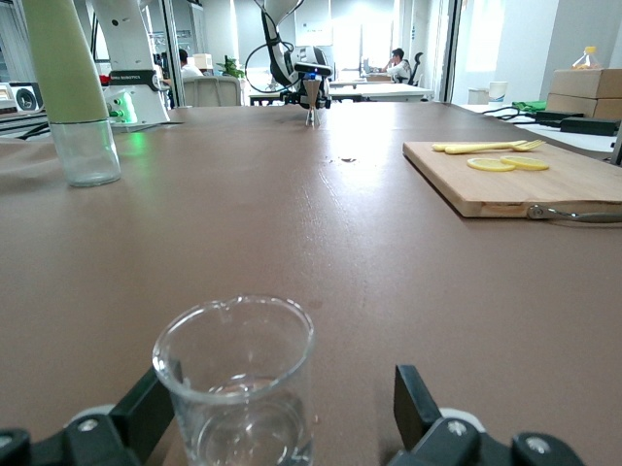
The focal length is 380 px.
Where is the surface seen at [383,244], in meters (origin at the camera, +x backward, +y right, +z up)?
(-0.314, 0.058, -0.008)

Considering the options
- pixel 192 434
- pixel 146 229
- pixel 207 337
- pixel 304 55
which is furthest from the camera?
pixel 304 55

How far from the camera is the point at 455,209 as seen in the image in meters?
0.387

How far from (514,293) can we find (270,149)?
0.552 m

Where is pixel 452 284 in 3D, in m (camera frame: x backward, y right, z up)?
(-0.253, 0.094, -0.034)

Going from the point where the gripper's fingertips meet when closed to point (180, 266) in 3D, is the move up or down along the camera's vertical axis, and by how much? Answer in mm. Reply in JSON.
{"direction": "up", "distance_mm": 36}

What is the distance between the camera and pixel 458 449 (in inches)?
3.73

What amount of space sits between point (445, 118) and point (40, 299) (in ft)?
3.592

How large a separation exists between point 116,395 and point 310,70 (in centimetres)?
97.6

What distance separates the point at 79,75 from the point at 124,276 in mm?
330

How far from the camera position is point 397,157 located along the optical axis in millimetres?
625

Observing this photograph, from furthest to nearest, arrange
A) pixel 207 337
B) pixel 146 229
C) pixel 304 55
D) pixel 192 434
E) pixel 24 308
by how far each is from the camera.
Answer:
1. pixel 304 55
2. pixel 146 229
3. pixel 24 308
4. pixel 207 337
5. pixel 192 434

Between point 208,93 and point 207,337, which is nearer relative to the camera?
point 207,337

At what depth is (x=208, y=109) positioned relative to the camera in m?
1.542

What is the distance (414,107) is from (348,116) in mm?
372

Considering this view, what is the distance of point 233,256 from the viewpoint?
0.981ft

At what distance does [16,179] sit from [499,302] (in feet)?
2.079

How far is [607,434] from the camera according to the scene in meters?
0.147

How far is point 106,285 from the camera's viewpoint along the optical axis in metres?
0.261

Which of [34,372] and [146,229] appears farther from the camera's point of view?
[146,229]

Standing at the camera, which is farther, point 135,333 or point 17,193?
point 17,193

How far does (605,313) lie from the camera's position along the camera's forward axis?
0.220 m

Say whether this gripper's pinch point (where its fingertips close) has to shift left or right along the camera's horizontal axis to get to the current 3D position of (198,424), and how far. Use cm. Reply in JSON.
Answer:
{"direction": "left", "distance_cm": 2.9}

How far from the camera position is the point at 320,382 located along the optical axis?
0.576 feet

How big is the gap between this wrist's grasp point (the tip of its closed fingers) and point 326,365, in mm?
28

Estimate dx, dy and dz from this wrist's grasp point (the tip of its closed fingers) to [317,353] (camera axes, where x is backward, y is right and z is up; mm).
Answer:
(-30, 13, -2)

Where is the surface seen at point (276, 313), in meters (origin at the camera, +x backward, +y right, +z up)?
(-0.175, -0.017, -0.036)
